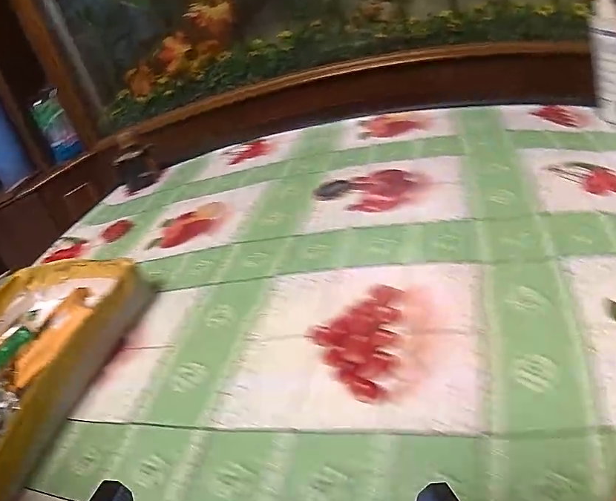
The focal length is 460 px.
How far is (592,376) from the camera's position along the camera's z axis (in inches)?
7.52

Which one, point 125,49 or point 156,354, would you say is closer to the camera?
point 156,354

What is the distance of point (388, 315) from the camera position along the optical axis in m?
0.269

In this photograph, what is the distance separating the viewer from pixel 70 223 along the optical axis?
4.864 feet

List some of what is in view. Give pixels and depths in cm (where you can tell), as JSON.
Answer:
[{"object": "white bottle", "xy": [611, 56]}, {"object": "tray", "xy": [97, 337], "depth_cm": 30.0}]

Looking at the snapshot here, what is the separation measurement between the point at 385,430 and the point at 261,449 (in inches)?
2.45

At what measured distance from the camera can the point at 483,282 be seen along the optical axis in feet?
0.900

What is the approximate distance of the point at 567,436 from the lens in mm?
169

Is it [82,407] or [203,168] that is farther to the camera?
[203,168]

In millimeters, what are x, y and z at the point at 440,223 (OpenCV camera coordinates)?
(101, -24, 344)

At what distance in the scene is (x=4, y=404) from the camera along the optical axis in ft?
0.813

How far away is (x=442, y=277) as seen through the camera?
0.288 meters

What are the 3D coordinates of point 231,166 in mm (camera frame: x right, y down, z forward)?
(-101, -117, 612)

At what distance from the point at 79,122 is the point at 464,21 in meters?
1.243

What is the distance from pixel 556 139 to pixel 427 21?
869mm

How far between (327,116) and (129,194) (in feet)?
2.461

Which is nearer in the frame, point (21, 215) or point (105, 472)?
point (105, 472)

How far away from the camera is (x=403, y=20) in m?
1.155
